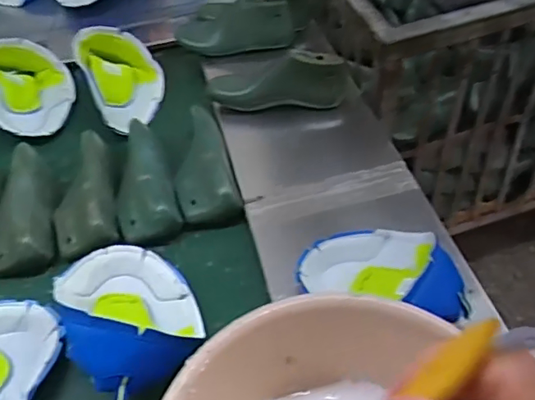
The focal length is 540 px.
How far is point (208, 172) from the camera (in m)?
0.771
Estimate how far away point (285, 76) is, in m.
0.850
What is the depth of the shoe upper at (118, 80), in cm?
95.7
